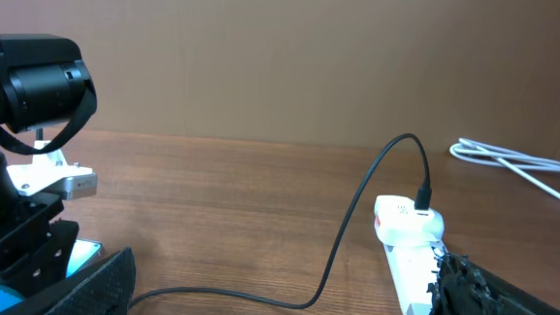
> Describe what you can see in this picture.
A brown table in front of a plain wall holds a white device with a black cable plugged into it and a white cable off to the right, with dark gripper parts at the left and lower right edges.
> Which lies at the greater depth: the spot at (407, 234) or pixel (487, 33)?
pixel (487, 33)
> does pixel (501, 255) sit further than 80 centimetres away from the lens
no
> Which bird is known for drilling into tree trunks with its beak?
The woodpecker
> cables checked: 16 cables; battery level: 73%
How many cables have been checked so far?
16 cables have been checked.
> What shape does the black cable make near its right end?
It bends over in an arch, like an upside-down U.
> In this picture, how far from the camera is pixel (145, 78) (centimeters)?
59.8 centimetres
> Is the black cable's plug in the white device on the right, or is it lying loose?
It is plugged into the top of the white device.
